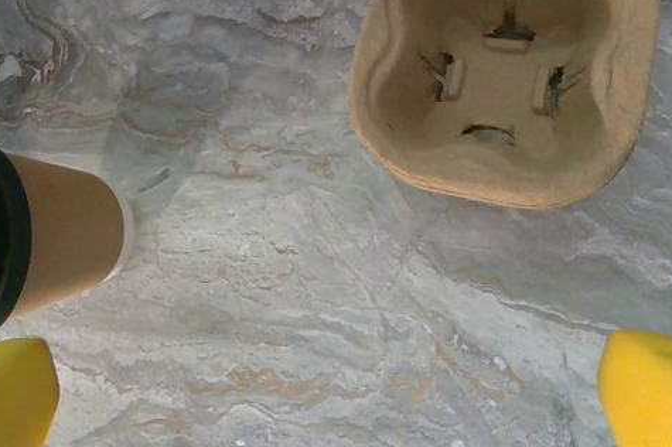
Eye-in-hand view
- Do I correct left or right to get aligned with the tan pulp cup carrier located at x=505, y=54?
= right
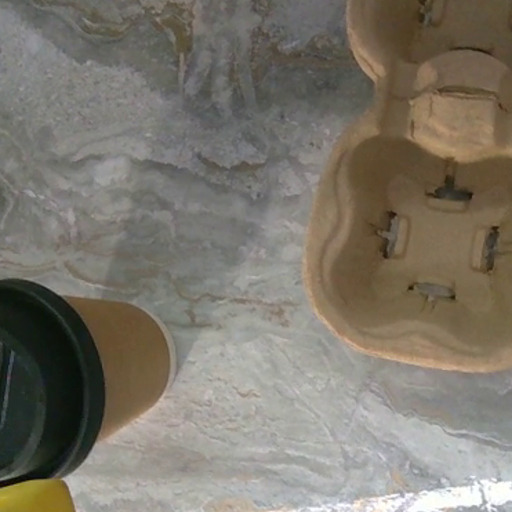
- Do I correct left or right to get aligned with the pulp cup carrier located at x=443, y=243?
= right
